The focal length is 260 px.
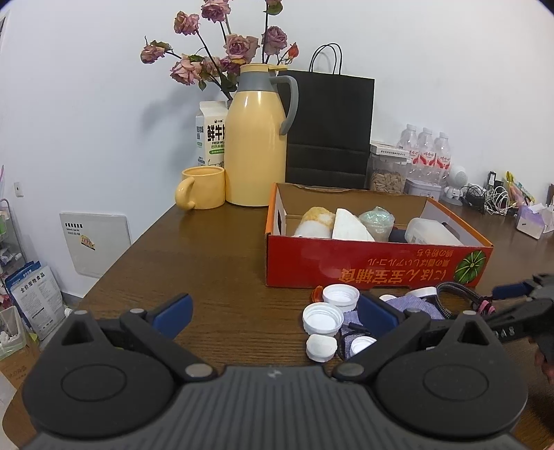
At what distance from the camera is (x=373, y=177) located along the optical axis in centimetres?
65.2

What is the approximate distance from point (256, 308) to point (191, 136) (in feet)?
2.15

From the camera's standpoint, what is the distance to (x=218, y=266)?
0.35 meters

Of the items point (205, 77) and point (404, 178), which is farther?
point (404, 178)

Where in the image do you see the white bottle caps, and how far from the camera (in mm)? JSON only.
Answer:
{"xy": [325, 318], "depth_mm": 240}

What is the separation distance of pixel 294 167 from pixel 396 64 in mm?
475

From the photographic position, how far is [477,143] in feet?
2.22

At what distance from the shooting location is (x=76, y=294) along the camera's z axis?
1096 mm

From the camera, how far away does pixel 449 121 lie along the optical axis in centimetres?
66.3

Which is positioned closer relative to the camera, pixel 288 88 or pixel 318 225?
pixel 318 225

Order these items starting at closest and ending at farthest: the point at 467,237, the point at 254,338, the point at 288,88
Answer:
the point at 254,338 < the point at 467,237 < the point at 288,88

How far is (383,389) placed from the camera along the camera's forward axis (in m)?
0.05

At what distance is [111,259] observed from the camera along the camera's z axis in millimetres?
960

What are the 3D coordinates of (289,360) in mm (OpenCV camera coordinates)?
(13, 116, 213)

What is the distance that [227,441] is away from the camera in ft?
0.12

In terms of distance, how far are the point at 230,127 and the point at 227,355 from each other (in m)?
0.44

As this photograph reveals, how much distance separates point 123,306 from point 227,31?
77.4 cm

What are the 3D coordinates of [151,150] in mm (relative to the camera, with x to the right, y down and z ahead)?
(-417, -274, 771)
